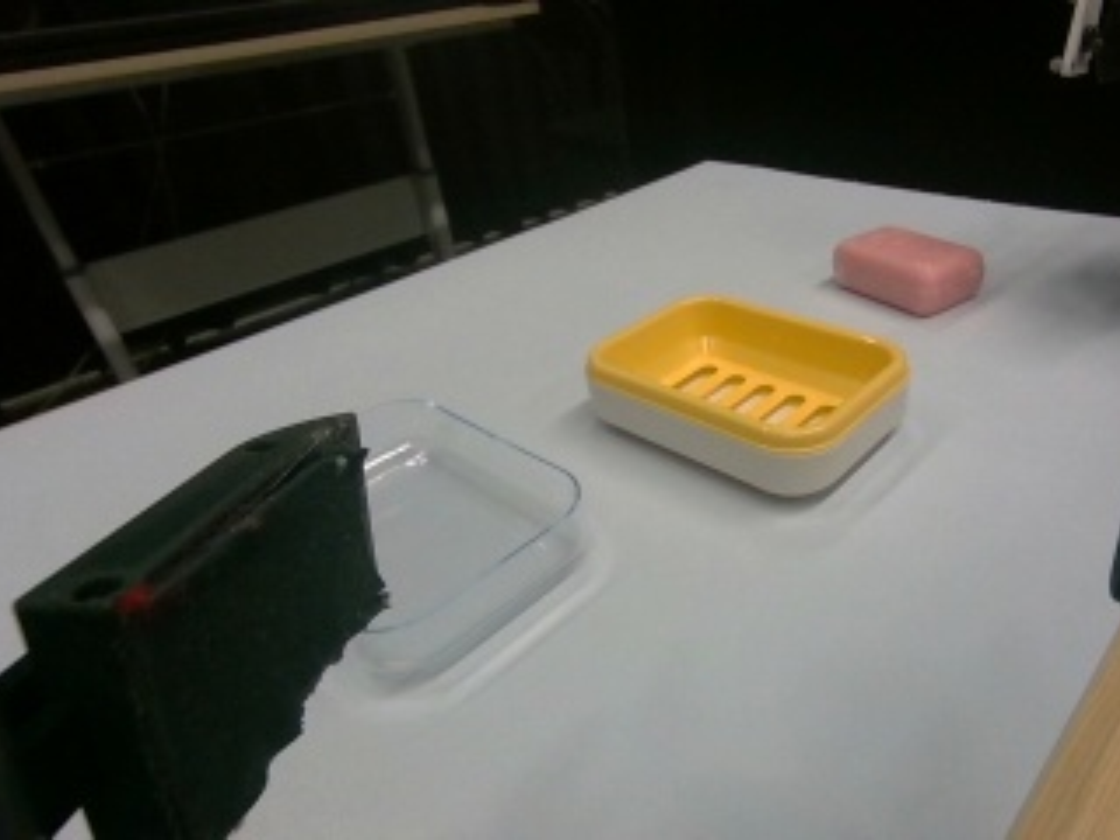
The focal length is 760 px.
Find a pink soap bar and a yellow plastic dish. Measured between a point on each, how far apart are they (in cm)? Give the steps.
Pink soap bar: at (901, 267), depth ≈ 43.5 cm
Yellow plastic dish: at (761, 390), depth ≈ 36.4 cm
Difference across the image ≈ 11.5 cm
Depth difference = 43.5 - 36.4 = 7.1 cm
Total distance = √(difference across the image² + depth difference²) = √(11.5² + 7.1²) = 13.5 cm
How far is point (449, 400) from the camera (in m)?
0.403
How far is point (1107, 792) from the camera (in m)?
0.199
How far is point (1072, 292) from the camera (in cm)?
45.1
